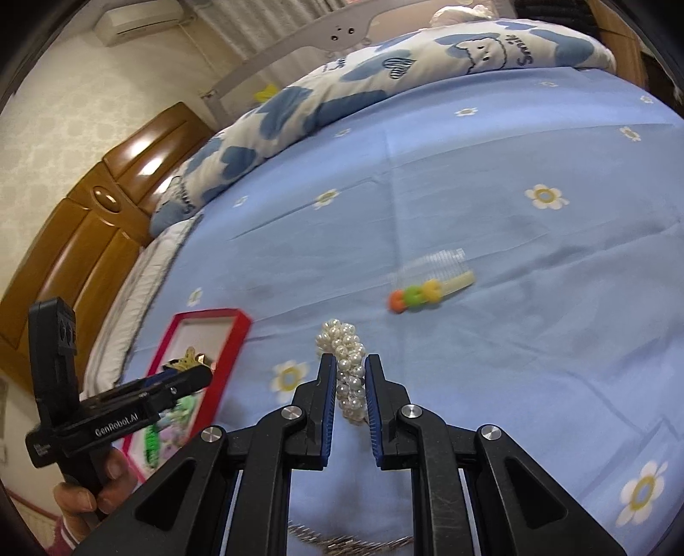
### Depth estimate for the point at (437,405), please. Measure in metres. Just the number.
0.169

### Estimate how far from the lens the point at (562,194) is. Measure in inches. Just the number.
8.0

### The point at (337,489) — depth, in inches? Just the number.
6.2

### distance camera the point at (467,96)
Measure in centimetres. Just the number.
44.2

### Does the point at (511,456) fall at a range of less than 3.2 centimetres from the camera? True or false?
False

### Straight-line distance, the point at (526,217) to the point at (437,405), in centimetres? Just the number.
20.3

